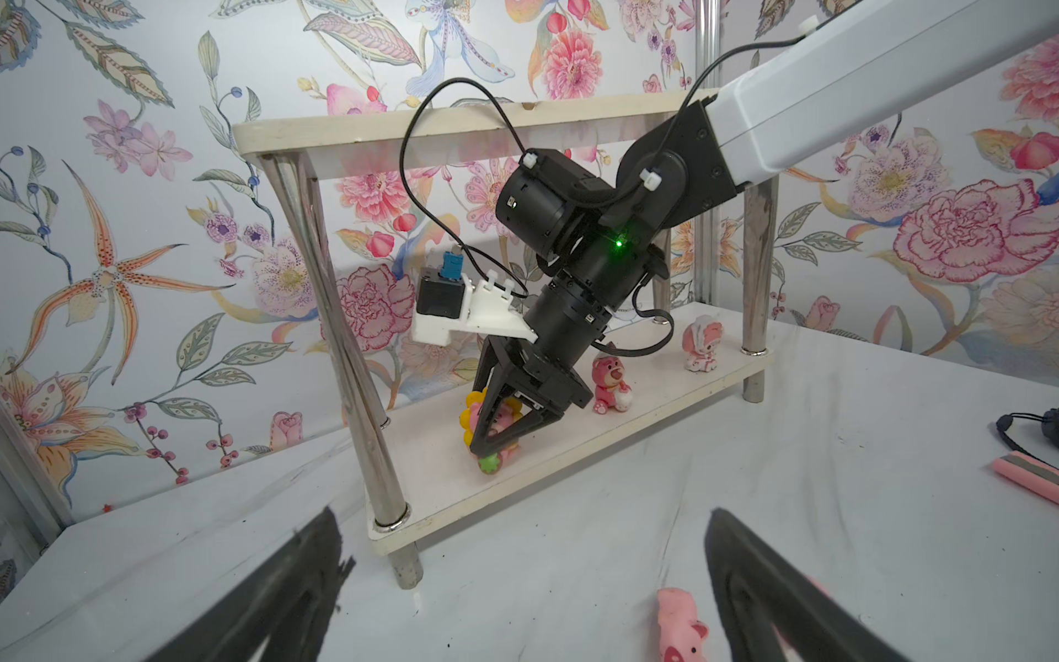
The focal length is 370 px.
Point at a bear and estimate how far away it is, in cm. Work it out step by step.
Position in the image: (613, 382)
Opposite edges: (610, 356), (613, 410)
Span in the image = sqrt((613 - 610)**2 + (410 - 356)**2) = 54 px
Physical span ~ 5.4 cm
Distance from the camera = focal length * physical span / span in the image = 370 * 5.4 / 54 = 37.0 cm
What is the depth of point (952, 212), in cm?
53.4
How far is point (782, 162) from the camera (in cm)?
21.6
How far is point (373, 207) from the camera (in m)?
0.600
